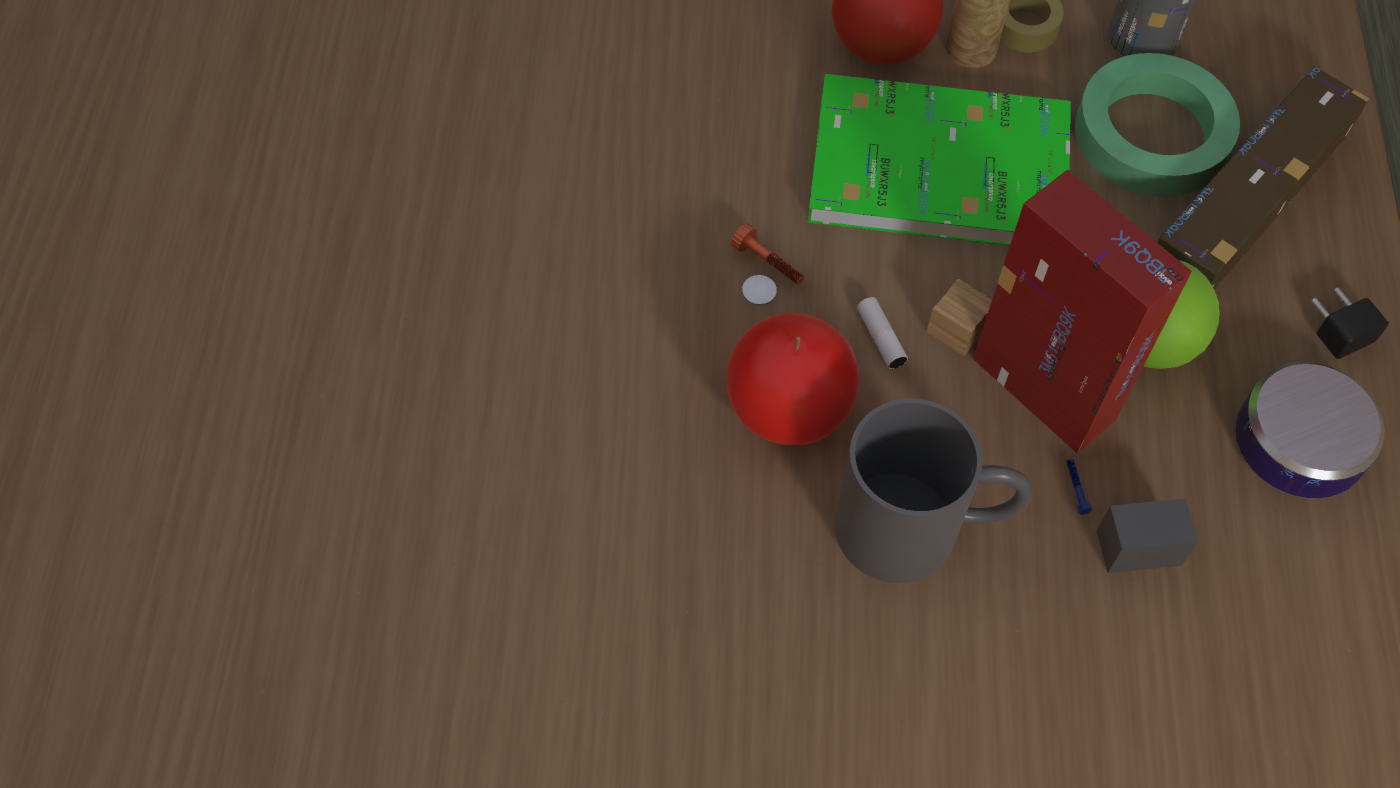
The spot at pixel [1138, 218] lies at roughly 112.1 centimetres from the camera.
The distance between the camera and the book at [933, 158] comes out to 112.2 centimetres.
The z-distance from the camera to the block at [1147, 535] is 95.9 centimetres.
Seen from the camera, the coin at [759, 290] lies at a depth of 108.2 centimetres.
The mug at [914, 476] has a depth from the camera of 101.0 centimetres.
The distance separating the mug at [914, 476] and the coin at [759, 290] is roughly 17.1 centimetres.
